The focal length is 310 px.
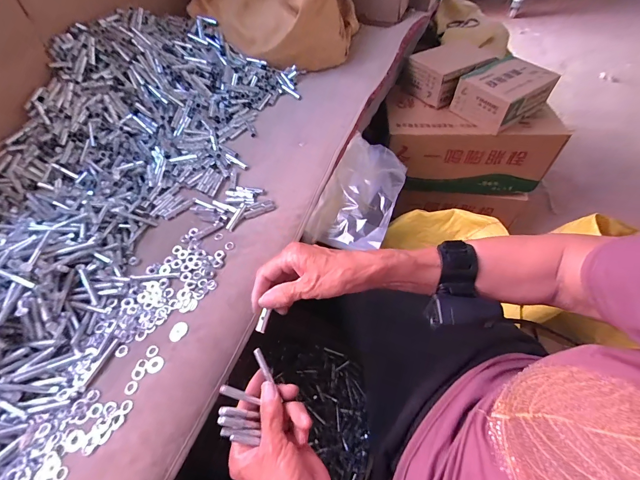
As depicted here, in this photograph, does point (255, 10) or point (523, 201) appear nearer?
point (255, 10)

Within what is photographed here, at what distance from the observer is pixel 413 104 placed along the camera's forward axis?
731mm

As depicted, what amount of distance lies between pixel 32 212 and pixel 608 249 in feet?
2.14

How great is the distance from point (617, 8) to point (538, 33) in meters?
0.47

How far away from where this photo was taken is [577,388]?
231 mm

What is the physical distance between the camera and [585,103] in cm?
121.6

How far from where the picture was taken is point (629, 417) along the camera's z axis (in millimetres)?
198

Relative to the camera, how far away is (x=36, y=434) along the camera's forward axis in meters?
0.30

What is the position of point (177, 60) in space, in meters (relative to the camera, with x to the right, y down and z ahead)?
(-0.265, -0.334, 0.574)

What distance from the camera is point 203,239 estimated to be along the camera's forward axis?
1.434ft

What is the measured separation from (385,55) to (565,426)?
74.1cm

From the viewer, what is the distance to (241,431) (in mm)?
283

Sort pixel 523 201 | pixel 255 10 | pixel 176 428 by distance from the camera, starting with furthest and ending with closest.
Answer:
1. pixel 523 201
2. pixel 255 10
3. pixel 176 428

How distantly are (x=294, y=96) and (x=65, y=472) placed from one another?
2.084ft

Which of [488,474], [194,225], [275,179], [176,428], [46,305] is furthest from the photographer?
[275,179]

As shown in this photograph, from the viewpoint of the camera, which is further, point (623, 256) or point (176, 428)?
point (176, 428)

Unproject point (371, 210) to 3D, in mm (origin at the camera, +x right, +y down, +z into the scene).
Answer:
(83, -47, 503)

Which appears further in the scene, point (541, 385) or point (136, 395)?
point (136, 395)

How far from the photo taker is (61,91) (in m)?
0.51

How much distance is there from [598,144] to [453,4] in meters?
0.69

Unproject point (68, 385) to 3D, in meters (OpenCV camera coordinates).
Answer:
(-0.263, 0.152, 0.323)

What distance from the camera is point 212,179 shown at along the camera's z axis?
1.610 ft

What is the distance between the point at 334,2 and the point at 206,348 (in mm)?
678
